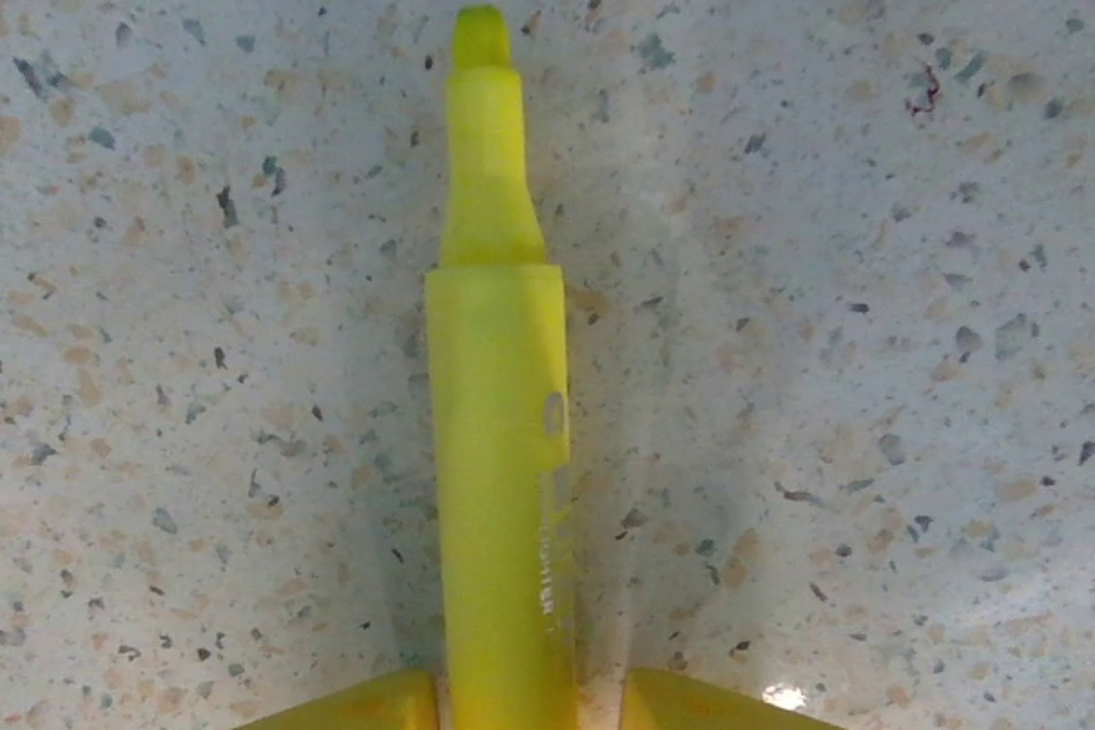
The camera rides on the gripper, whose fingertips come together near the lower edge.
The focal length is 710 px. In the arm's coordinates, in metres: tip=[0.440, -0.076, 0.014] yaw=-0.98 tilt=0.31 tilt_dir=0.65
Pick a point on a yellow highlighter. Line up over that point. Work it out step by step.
Yellow highlighter: pixel (503, 544)
Going straight down, the gripper lands at: (528, 705)
Offset right in the picture ≈ -0.002 m
Offset up in the picture ≈ 0.027 m
Picture right, in the arm's axes = (cos(yaw), sin(yaw)) = (cos(-0.98), sin(-0.98)) = (0.557, -0.830)
Picture up, in the arm's axes = (-sin(yaw), cos(yaw)) = (0.830, 0.557)
Move = offset right × picture right + offset up × picture up = -0.002 × (0.557, -0.830) + 0.027 × (0.830, 0.557) = (0.021, 0.017) m
Target = tip + move = (0.440, -0.076) + (0.021, 0.017) = (0.461, -0.059) m
Length of the move = √(0.021² + 0.017²) = 0.027 m
Lined up before the move (within 0.02 m)? 0.027 ≥ 0.02, so no
